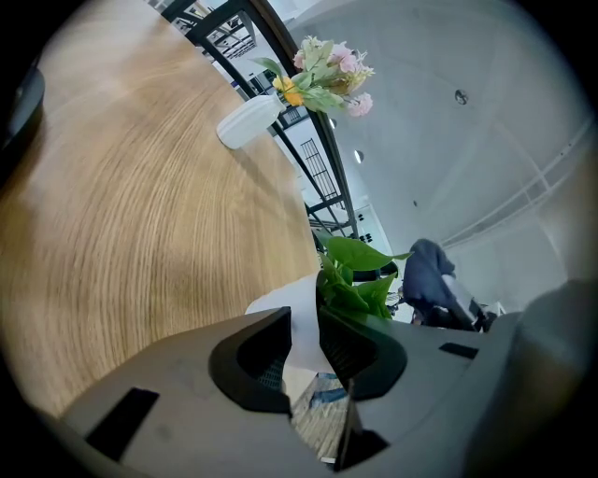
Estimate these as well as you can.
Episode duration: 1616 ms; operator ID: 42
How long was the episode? The episode lasted 1616 ms.
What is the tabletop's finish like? It has a light brown wood-grain finish.
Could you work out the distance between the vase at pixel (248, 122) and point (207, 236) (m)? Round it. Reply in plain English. Around 0.20 m.
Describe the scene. A tilted fisheye view shows a wood-grain table with pastel flowers in a white vase and a green leafy plant held near the gripper's jaws. Behind them are dark-framed openings, a pale ceiling and a dark blue shape that may be a person.
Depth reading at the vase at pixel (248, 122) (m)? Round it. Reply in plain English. Around 0.19 m.
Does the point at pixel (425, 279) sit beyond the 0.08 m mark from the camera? yes
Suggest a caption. A gripper reaches toward a leafy plant at the edge of a table, with a bunch of flowers nearby.
